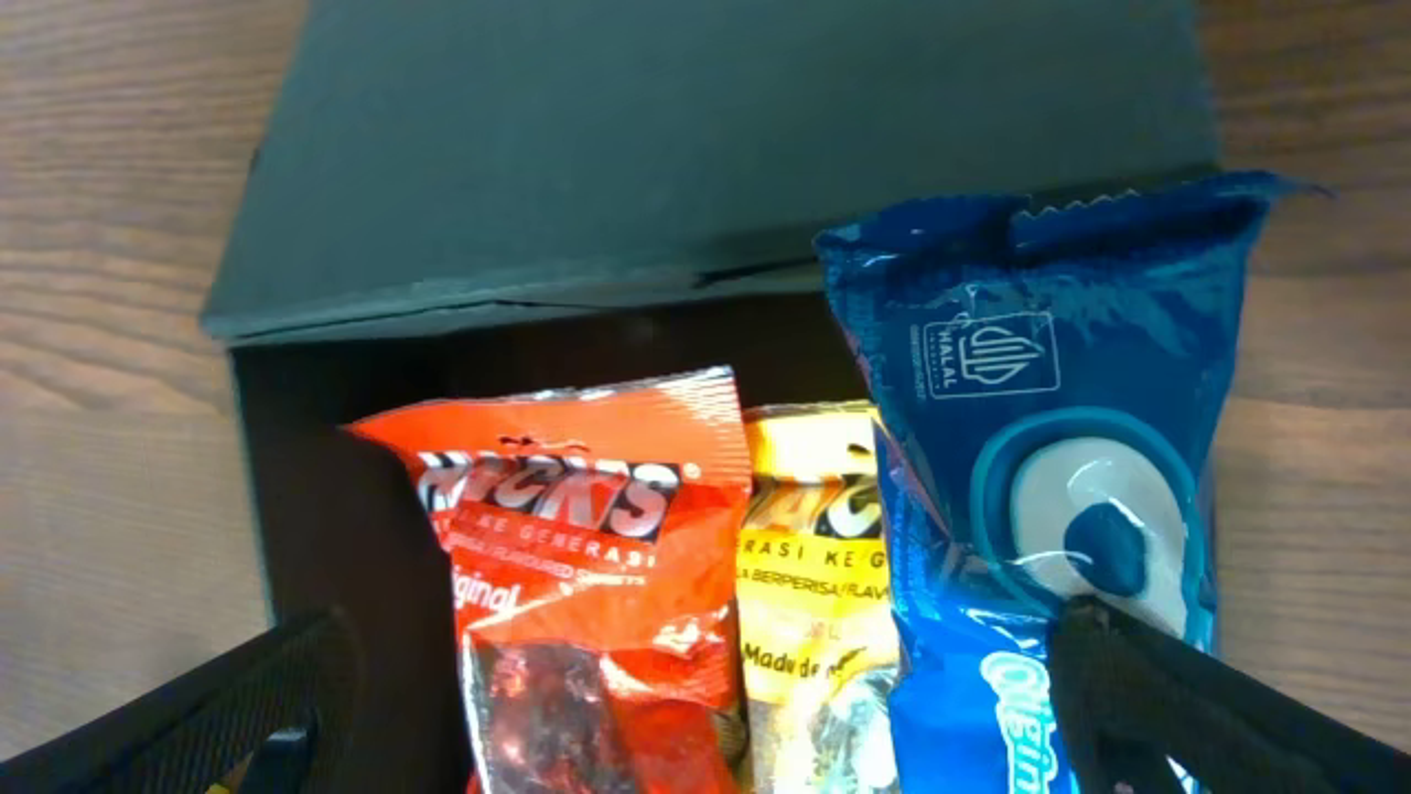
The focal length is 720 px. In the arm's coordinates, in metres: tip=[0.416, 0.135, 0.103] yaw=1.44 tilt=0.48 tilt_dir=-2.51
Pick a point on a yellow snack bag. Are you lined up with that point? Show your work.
Yellow snack bag: at (810, 561)
Where the gripper would land: (797, 533)
Offset right in the image ≈ 0.004 m
Offset up in the image ≈ -0.006 m
Image right, in the arm's axes = (cos(yaw), sin(yaw)) = (cos(1.44), sin(1.44)) = (0.130, 0.991)
Image up, in the arm's axes = (-sin(yaw), cos(yaw)) = (-0.991, 0.130)
Move = offset right * image right + offset up * image up = 0.004 * (0.130, 0.991) + (-0.006) * (-0.991, 0.130) = (0.006, 0.003) m
Goal = tip + move = (0.416, 0.135) + (0.006, 0.003) = (0.422, 0.138) m
Distance to move = sqrt(0.006^2 + 0.003^2) = 0.007 m
Lined up (within 0.02 m)? 0.007 < 0.02, so yes
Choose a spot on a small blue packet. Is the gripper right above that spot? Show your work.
Small blue packet: at (1041, 323)
Where the gripper would land: (797, 533)
Offset right in the image ≈ 0.042 m
Offset up in the image ≈ 0.044 m
Image right, in the arm's axes = (cos(yaw), sin(yaw)) = (cos(1.44), sin(1.44)) = (0.130, 0.991)
Image up, in the arm's axes = (-sin(yaw), cos(yaw)) = (-0.991, 0.130)
Move = offset right * image right + offset up * image up = 0.042 * (0.130, 0.991) + 0.044 * (-0.991, 0.130) = (-0.038, 0.047) m
Goal = tip + move = (0.416, 0.135) + (-0.038, 0.047) = (0.378, 0.182) m
Distance to move = sqrt((-0.038)^2 + 0.047^2) = 0.060 m
Lined up (within 0.02 m)? 0.060 >= 0.02, so no
